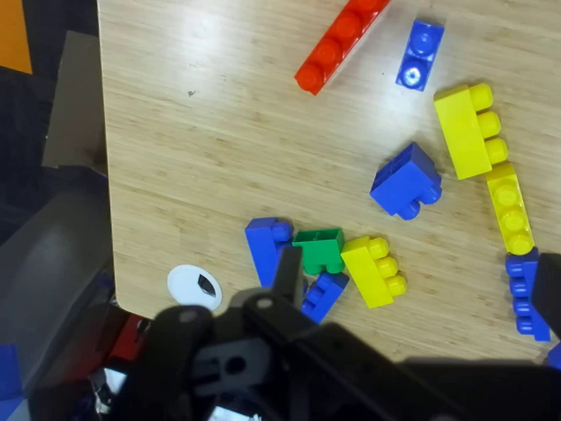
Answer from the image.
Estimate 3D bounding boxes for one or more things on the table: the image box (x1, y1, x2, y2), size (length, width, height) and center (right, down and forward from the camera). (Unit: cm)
- blue toy block: [370, 142, 442, 220], [6.9, 6.4, 6.6], [15.0, -3.8, 48.5] cm
- yellow toy block: [341, 236, 406, 308], [10.3, 6.1, 3.0], [13.2, 7.8, 58.0] cm

